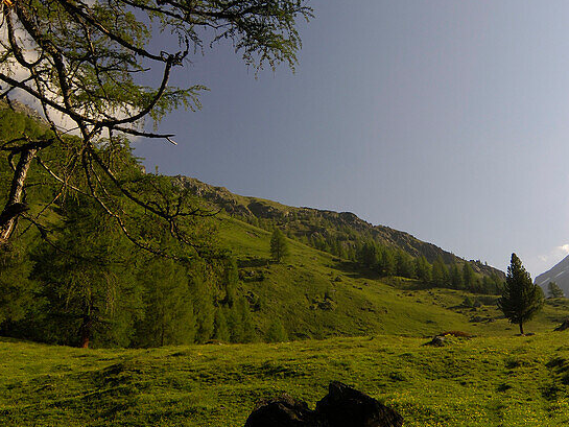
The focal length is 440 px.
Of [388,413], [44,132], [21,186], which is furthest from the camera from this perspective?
[388,413]

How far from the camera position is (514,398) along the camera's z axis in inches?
721

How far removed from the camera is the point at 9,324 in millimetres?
50709

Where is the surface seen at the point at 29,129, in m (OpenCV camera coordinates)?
(-4.11, -1.50, 7.90)

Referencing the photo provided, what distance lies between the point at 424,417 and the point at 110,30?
1616 cm

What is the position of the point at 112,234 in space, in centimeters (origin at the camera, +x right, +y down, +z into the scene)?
(-257, 22, 747)

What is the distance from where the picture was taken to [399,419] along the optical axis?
37.2 ft

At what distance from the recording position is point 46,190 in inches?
325

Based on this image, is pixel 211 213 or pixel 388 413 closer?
pixel 211 213

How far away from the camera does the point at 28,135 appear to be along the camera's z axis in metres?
7.64

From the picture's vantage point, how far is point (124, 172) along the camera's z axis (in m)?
7.75

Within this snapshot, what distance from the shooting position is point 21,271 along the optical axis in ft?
154

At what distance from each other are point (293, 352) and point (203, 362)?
242 inches

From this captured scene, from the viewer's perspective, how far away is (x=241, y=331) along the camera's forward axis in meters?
67.0

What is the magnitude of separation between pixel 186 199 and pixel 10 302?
4725cm

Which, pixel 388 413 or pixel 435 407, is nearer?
pixel 388 413

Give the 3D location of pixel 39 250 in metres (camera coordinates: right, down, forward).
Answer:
(-21.64, 2.65, 45.00)

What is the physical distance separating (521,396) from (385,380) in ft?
22.8

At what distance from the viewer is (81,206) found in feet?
25.6

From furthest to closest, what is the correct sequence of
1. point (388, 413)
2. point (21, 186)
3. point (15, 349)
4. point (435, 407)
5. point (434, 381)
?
point (15, 349) → point (434, 381) → point (435, 407) → point (388, 413) → point (21, 186)

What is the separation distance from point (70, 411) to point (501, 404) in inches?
750

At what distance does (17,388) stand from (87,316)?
16.7 m
